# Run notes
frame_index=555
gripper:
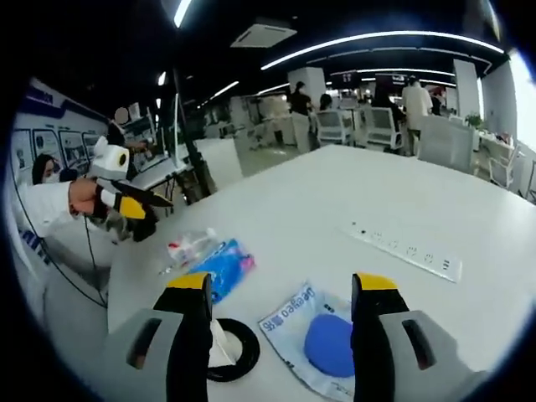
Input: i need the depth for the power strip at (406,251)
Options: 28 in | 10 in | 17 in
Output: 10 in
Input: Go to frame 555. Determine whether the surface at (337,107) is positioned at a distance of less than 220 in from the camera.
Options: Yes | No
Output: Yes
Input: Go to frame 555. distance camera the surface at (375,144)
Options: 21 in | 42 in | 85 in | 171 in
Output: 85 in
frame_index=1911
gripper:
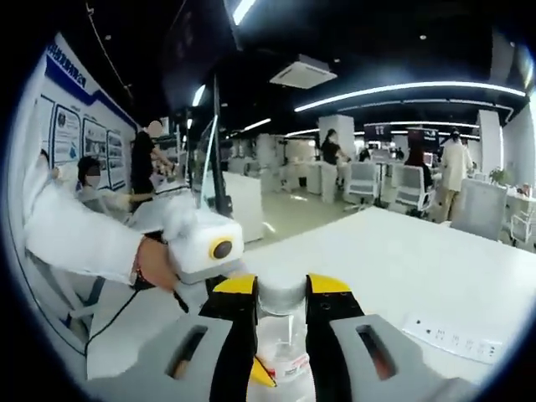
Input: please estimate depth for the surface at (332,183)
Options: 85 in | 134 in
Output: 134 in
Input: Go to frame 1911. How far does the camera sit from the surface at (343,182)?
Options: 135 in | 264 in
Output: 135 in
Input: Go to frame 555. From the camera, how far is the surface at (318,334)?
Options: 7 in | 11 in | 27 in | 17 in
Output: 7 in
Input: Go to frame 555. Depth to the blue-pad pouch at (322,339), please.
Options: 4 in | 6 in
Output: 6 in
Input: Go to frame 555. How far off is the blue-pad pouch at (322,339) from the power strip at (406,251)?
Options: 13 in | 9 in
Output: 9 in
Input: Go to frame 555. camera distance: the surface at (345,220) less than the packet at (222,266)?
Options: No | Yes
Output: No
